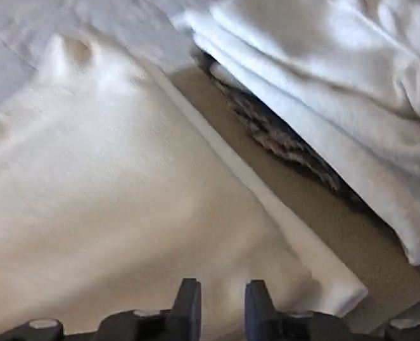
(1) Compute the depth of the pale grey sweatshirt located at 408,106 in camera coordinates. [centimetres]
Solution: Approx. 24.8 cm.
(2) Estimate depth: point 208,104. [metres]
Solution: Approx. 0.370 m.
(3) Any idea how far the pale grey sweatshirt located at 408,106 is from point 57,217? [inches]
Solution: Approx. 8.0 in.
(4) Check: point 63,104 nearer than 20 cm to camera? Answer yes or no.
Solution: No.
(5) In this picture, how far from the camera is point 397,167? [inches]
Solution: Approx. 9.6 in.
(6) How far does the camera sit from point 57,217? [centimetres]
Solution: Approx. 25.0 cm.
